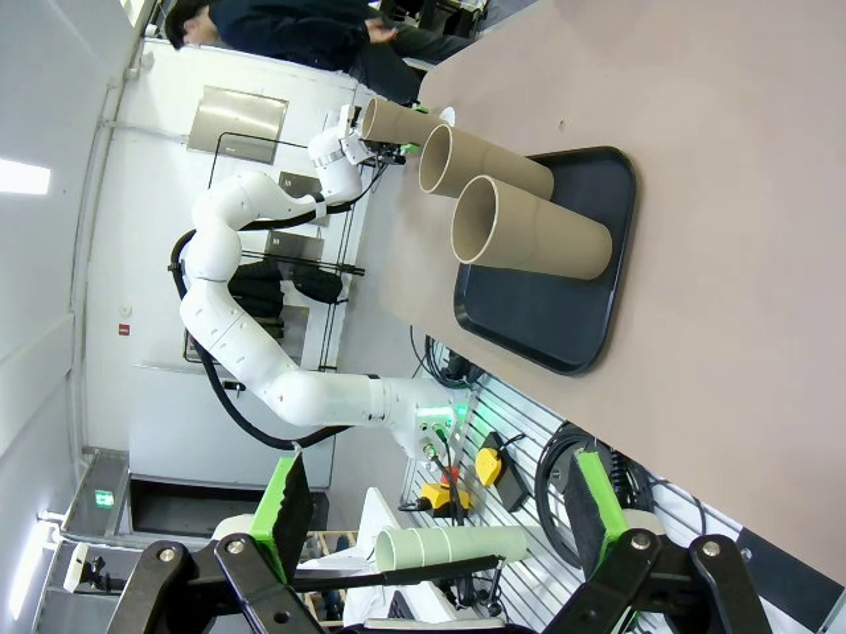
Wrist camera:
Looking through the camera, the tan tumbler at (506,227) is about 41.2 centimetres away.
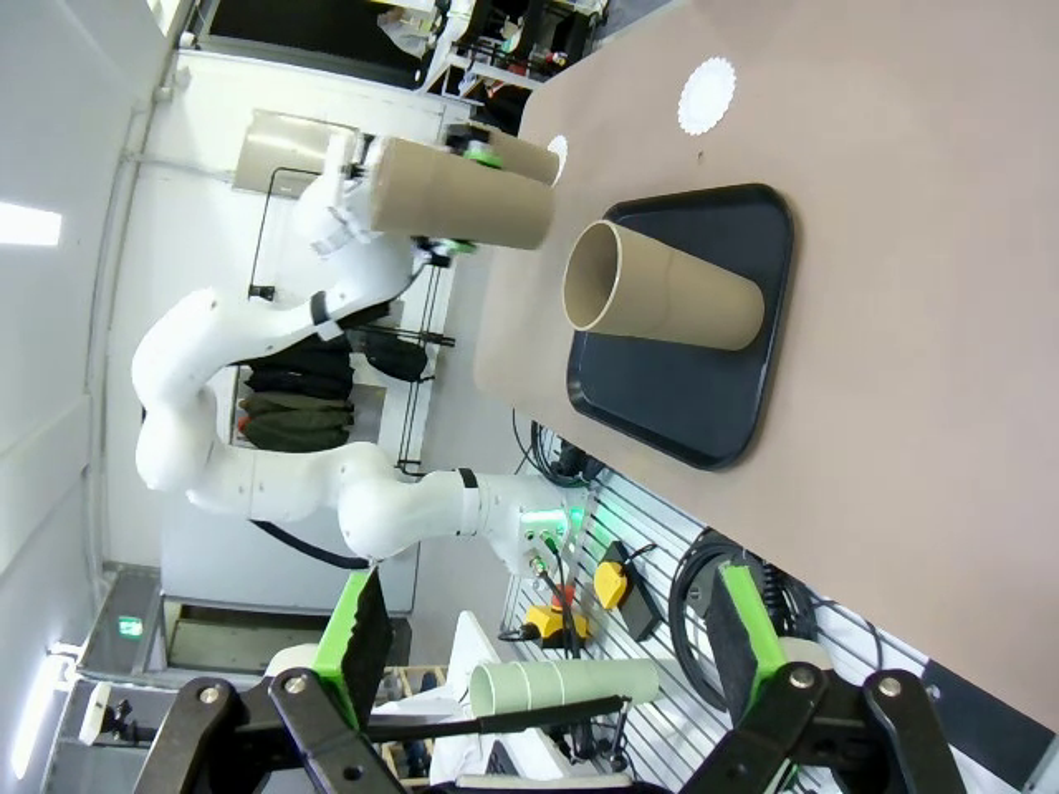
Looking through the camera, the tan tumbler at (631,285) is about 41.4 centimetres away.
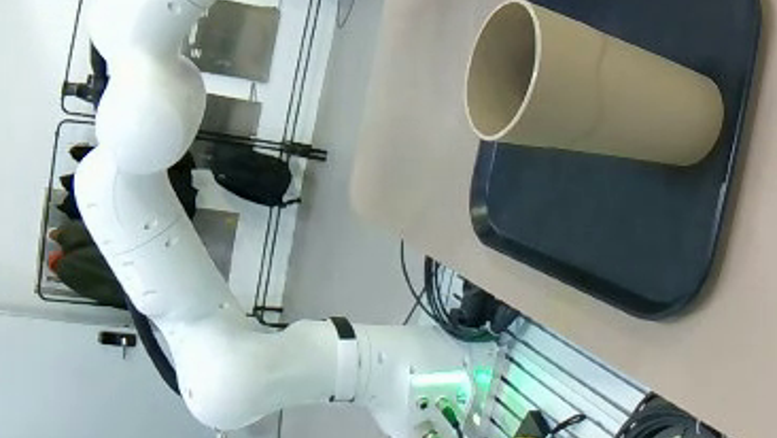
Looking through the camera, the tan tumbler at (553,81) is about 41.4 centimetres away.
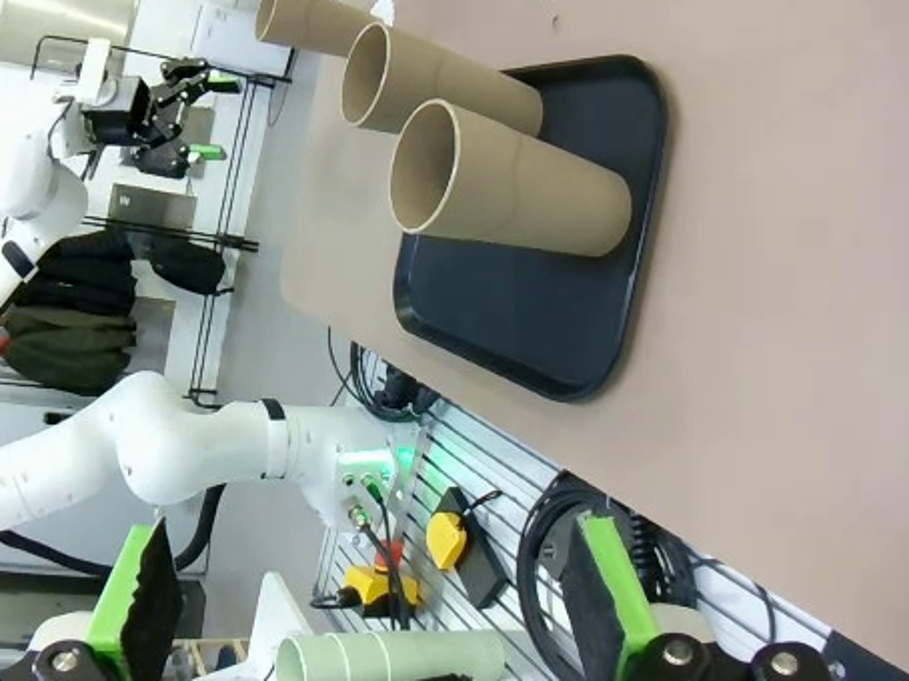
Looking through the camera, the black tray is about 57.4 centimetres away.
